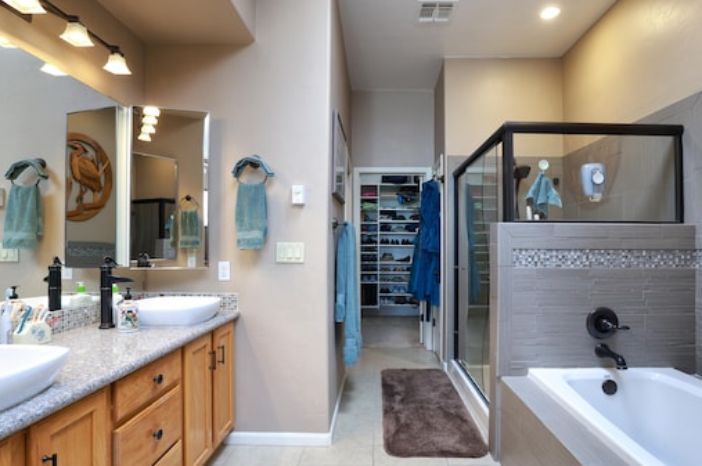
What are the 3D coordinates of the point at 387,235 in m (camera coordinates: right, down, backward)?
(0.60, 0.06, -5.94)

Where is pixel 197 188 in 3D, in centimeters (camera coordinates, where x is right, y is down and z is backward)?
(-90, -25, -224)

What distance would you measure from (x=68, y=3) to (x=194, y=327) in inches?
63.4

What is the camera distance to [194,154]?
225 cm

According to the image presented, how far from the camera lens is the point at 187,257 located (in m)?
2.20

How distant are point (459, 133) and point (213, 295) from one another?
2544 millimetres

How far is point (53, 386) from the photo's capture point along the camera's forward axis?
3.37 feet

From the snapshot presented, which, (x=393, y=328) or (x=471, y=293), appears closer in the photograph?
(x=471, y=293)

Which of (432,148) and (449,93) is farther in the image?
(432,148)

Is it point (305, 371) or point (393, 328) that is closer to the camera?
point (305, 371)

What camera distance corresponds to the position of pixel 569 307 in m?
1.92

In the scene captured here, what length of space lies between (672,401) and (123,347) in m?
2.48

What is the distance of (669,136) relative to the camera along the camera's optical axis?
203cm

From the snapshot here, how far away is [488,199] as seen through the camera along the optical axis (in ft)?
8.14

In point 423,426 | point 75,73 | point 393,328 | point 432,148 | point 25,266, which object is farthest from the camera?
point 393,328

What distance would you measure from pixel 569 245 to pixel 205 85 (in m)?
2.31

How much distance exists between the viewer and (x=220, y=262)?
7.26ft

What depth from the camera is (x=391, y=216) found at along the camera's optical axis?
5.91m

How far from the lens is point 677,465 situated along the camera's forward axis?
1520mm

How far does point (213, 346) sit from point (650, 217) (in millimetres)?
2581

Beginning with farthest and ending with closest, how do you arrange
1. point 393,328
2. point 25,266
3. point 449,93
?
point 393,328 → point 449,93 → point 25,266

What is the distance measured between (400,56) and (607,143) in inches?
78.9

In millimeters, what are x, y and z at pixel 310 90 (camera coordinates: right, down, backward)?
(-228, -832, -2229)
